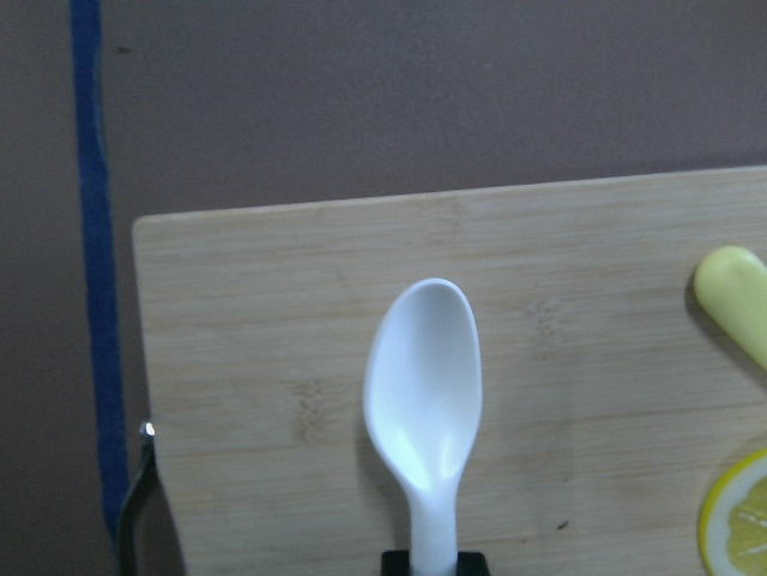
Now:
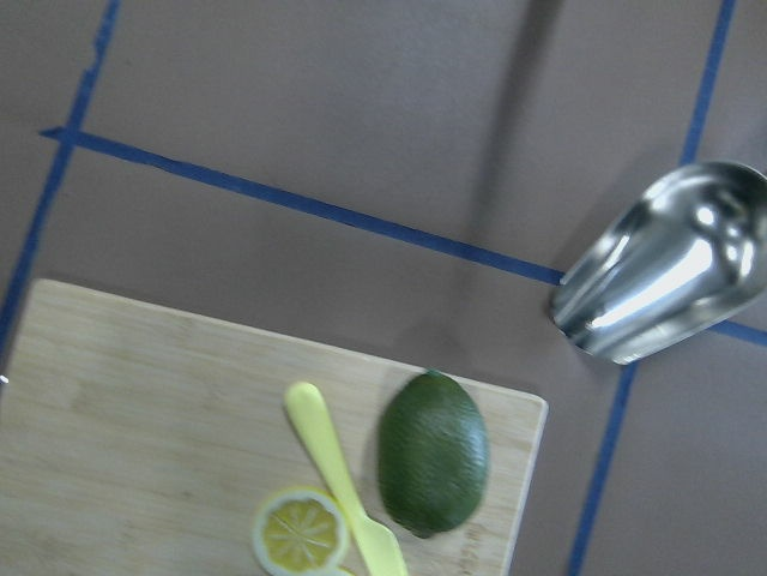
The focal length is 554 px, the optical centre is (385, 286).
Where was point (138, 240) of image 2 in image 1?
[291, 92]
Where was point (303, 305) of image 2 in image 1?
[638, 111]
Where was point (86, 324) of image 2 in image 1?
[264, 274]
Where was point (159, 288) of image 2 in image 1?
[363, 169]
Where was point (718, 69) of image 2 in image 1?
out of view
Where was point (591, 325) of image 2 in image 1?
out of view
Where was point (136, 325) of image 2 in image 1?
[357, 246]
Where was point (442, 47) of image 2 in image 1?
out of view
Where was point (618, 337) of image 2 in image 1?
out of view
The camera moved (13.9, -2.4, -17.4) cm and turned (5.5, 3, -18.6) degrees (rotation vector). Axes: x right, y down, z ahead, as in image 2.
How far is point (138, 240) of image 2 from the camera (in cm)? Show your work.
Match in image 1: (291, 92)
Lens distortion: small
Corrected for the turn = (291, 92) rotated by (-5.5, -3, 18.6) degrees = (322, 124)
Disparity in x = 322 - 138 = 184 px
Pixels from centre = 322 - 385 = -63 px
Depth = (focal length * move right - pixels from centre * move ahead) / disparity = (554 * 13.9 - (-63) * (-17.4)) / 184 = (7700.6 - 1096.2) / 184 = 6604.4 / 184 = 35.9 cm
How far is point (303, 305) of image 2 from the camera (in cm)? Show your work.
Match in image 1: (638, 111)
Lens distortion: small
Corrected for the turn = (638, 111) rotated by (-5.5, -3, 18.6) degrees = (632, 251)
Disparity in x = 632 - 303 = 329 px
Pixels from centre = 632 - 385 = 247 px
Depth = (focal length * move right - pixels from centre * move ahead) / disparity = (554 * 13.9 - 247 * (-17.4)) / 329 = (7700.6 - (-4297.8)) / 329 = 11998.4 / 329 = 36.5 cm
